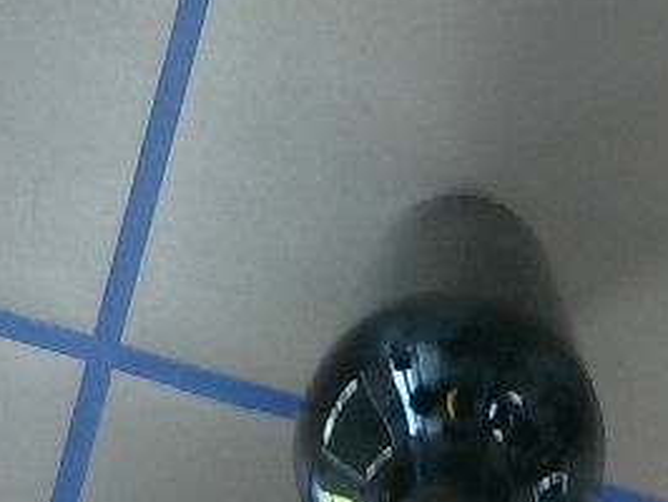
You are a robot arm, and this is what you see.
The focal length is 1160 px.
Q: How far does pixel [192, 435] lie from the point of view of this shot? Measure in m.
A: 0.444
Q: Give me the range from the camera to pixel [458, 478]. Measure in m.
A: 0.233
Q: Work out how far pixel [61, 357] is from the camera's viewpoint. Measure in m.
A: 0.443
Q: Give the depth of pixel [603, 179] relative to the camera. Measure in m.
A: 0.401
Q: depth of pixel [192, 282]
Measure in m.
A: 0.430
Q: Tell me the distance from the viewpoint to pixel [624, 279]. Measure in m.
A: 0.408
